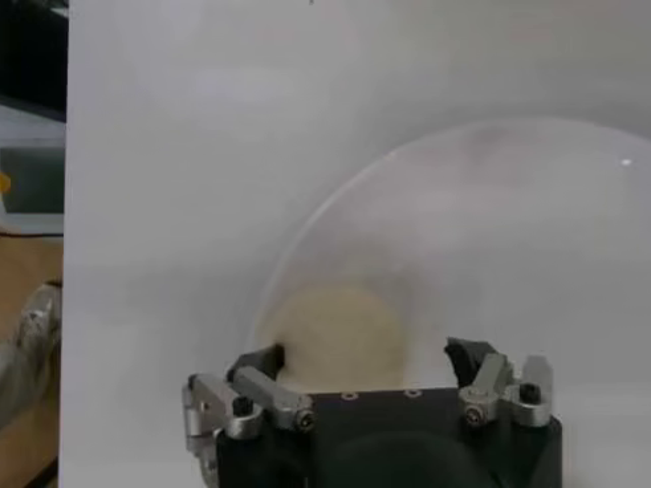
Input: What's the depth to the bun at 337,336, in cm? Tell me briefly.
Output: 24.2 centimetres.
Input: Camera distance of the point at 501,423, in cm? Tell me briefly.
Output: Close to 14.6 centimetres.
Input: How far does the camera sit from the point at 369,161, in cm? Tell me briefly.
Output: It's about 26.9 centimetres away.
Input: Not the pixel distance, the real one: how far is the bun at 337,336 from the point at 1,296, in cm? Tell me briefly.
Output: I get 112.2 centimetres.
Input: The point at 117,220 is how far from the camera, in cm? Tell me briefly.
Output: 27.8 centimetres.
